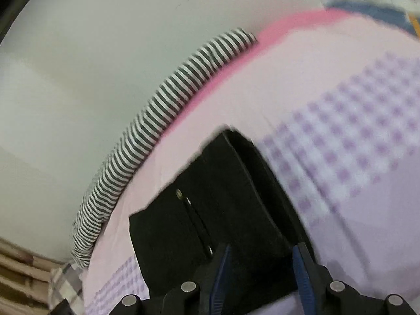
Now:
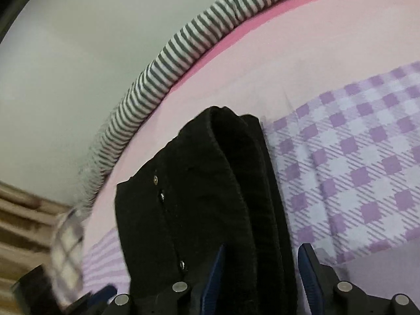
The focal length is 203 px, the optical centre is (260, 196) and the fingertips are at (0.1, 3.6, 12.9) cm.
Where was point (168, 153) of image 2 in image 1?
[192, 169]
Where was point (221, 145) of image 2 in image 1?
[239, 154]
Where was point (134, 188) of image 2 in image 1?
[155, 208]
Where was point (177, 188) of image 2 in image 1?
[204, 194]
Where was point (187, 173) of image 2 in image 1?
[212, 181]
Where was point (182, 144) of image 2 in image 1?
[206, 159]
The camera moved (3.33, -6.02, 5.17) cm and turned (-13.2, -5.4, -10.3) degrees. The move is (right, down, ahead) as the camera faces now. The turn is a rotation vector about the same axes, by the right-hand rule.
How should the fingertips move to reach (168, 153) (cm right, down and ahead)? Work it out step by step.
Match in image 1: (192, 169)
Lens distortion: large, but it has little effect on this depth
Corrected for the turn = (192, 169) rotated by (13.2, 5.4, 10.3) degrees = (219, 110)
Shift in x = 219 − 168 = 51 px
Pixels from centre = 219 − 260 = -41 px
Depth = (focal length × move right − pixels from centre × move ahead) ÷ shift = (203 × 3.33 − (-41) × 5.17) ÷ 51 = (675.99 − (-211.97)) ÷ 51 = 887.96 ÷ 51 = 17.4 cm
Right of the camera ≈ -8.6 cm
Down from the camera ≈ -4.0 cm
Offset = (right, down, depth) − fingertips = (-8.6, -4.0, 17.4) − (0.1, 3.6, 12.9) = (-8.7, -7.6, 4.5) cm
Between the fingers? no
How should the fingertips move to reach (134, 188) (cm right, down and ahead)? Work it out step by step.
Match in image 1: (155, 208)
Lens distortion: too large to triangulate
Estimated depth ≈ 21.6 cm
Right of the camera ≈ -15.5 cm
Down from the camera ≈ -0.9 cm
Offset = (right, down, depth) − fingertips = (-15.5, -0.9, 21.6) − (0.1, 3.6, 12.9) = (-15.6, -4.5, 8.7) cm
Between the fingers? no
